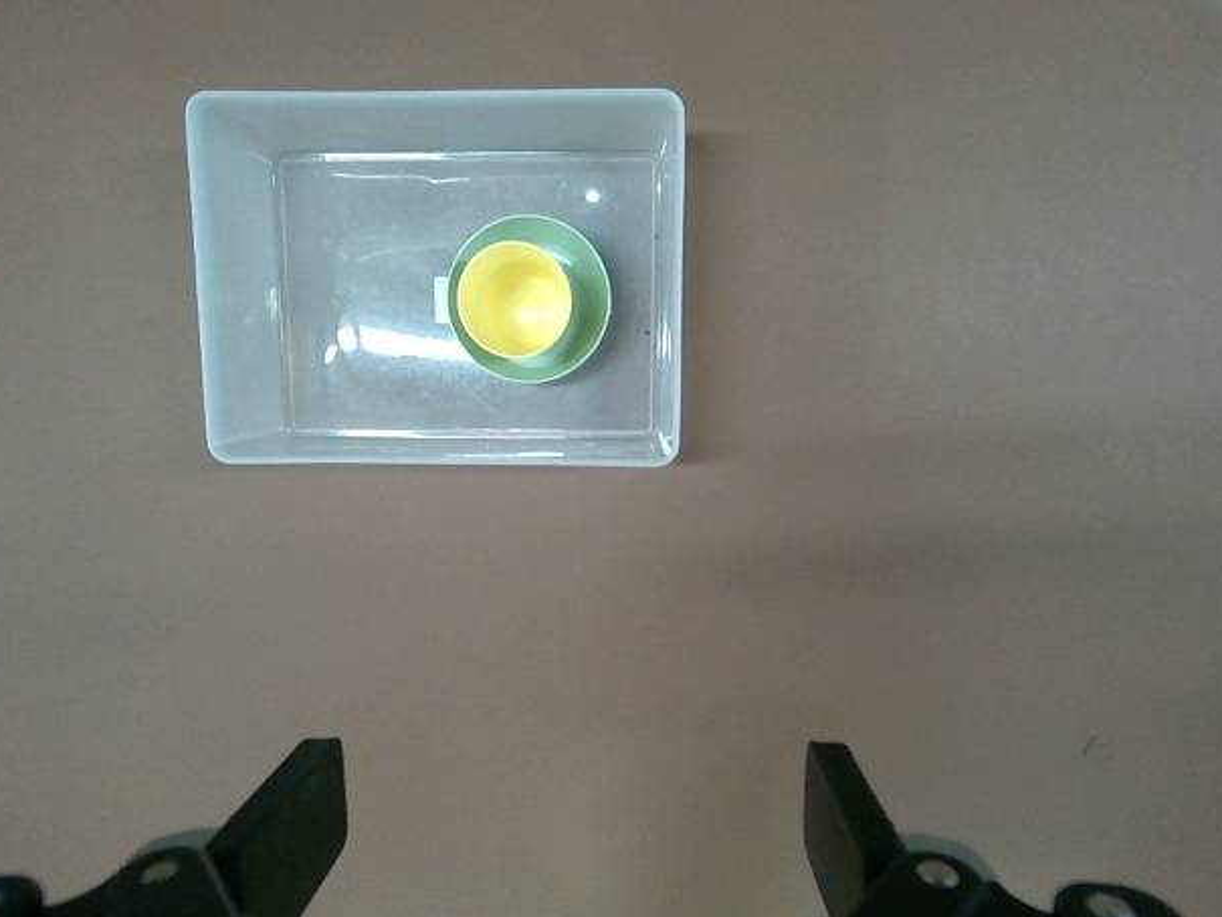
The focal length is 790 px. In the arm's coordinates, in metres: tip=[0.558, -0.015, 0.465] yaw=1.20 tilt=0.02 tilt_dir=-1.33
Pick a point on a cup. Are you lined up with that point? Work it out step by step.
Cup: at (514, 299)
Spot straight below the gripper: (623, 512)
Error right in the image: about -0.071 m
Error up in the image: about 0.157 m
Image right, in the arm's axes = (cos(yaw), sin(yaw)) = (cos(1.20), sin(1.20)) = (0.362, 0.932)
Image up, in the arm's axes = (-sin(yaw), cos(yaw)) = (-0.932, 0.362)
Move = error right * image right + error up * image up = -0.071 * (0.362, 0.932) + 0.157 * (-0.932, 0.362) = (-0.172, -0.009) m
Target = tip + move = (0.558, -0.015) + (-0.172, -0.009) = (0.386, -0.024) m
Length of the move = sqrt((-0.172)^2 + (-0.009)^2) = 0.172 m
Lined up (within 0.02 m)? 0.172 >= 0.02, so no
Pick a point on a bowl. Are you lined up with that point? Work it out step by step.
Bowl: at (588, 336)
Spot straight below the gripper: (623, 512)
Error right in the image: about -0.022 m
Error up in the image: about 0.133 m
Image right, in the arm's axes = (cos(yaw), sin(yaw)) = (cos(1.20), sin(1.20)) = (0.362, 0.932)
Image up, in the arm's axes = (-sin(yaw), cos(yaw)) = (-0.932, 0.362)
Move = error right * image right + error up * image up = -0.022 * (0.362, 0.932) + 0.133 * (-0.932, 0.362) = (-0.132, 0.028) m
Target = tip + move = (0.558, -0.015) + (-0.132, 0.028) = (0.426, 0.013) m
Length of the move = sqrt((-0.132)^2 + 0.028^2) = 0.135 m
Lined up (within 0.02 m)? 0.135 >= 0.02, so no
